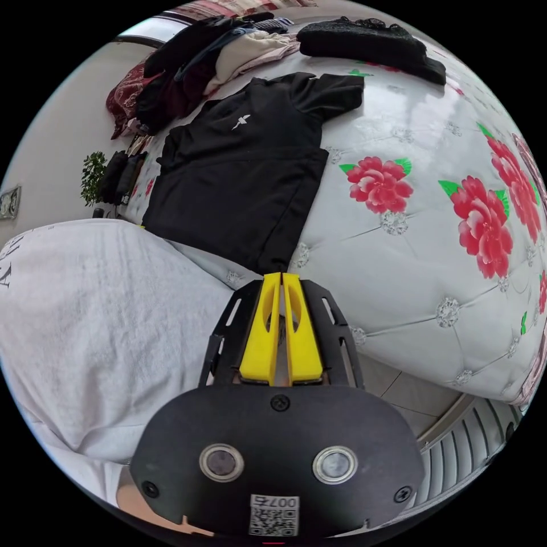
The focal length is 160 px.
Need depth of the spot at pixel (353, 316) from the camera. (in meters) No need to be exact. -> Roughly 0.18 m
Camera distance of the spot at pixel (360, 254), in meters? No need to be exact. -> Roughly 0.18 m
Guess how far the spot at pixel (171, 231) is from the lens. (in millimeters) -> Roughly 348 mm
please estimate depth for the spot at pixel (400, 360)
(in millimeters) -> Roughly 157 mm
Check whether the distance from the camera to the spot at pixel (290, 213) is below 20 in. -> Yes
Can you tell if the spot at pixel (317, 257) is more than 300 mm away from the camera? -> No
